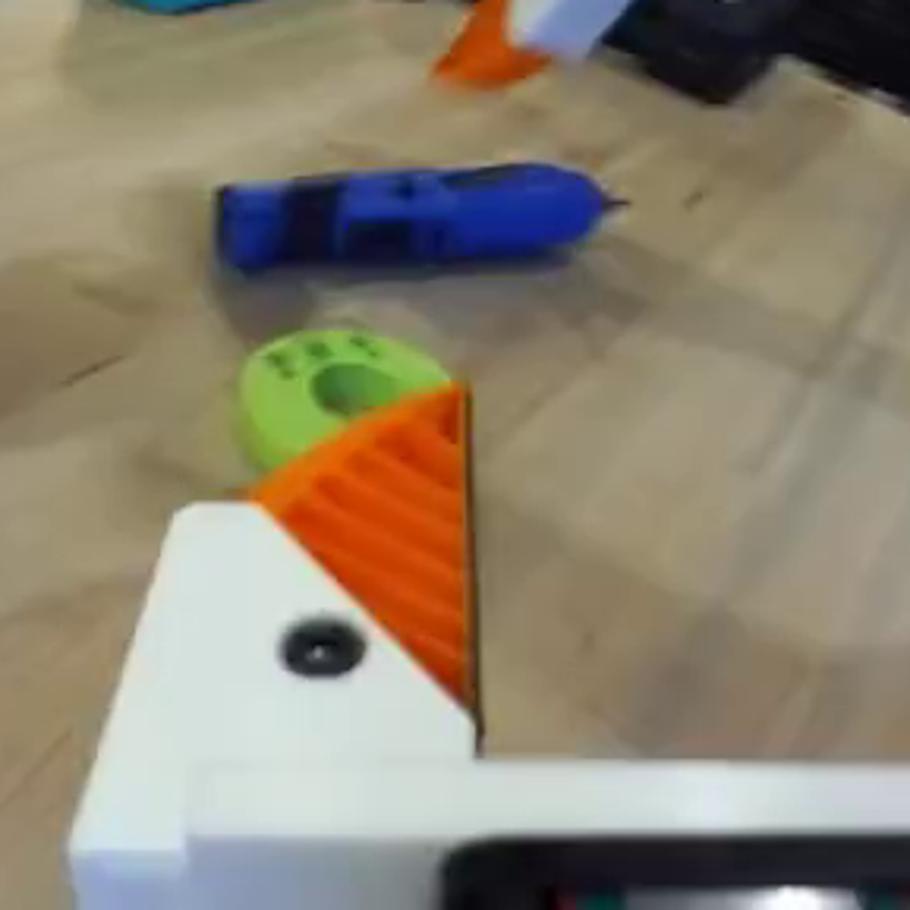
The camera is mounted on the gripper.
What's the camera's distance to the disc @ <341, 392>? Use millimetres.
443 mm or so.
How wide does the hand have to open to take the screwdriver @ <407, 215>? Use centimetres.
Maybe 4.5 cm.
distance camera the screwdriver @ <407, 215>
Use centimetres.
It's roughly 52.2 cm from the lens.
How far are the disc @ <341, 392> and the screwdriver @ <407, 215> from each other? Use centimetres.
11.3 cm or so.
